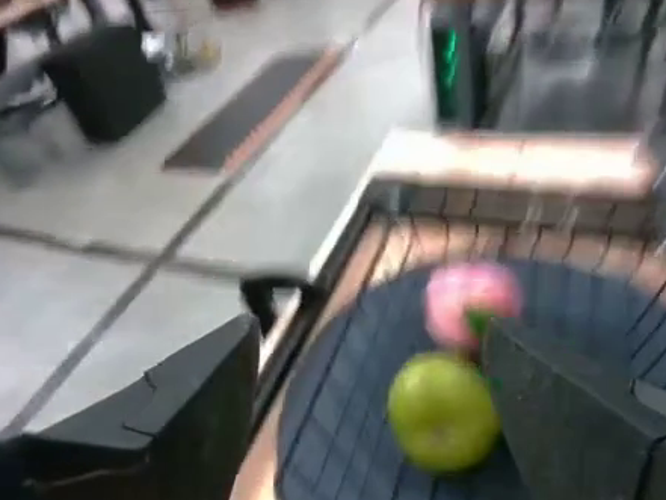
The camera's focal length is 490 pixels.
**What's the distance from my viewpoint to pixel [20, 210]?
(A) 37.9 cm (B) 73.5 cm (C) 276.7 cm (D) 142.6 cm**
C

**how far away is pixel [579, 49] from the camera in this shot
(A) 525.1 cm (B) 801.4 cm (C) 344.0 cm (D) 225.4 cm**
D

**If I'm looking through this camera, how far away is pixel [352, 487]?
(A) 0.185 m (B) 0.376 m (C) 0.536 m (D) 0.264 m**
B

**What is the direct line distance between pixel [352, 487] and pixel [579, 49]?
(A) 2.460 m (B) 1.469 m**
A

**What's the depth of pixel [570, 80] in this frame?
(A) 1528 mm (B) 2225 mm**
B

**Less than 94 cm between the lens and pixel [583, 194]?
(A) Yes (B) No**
A

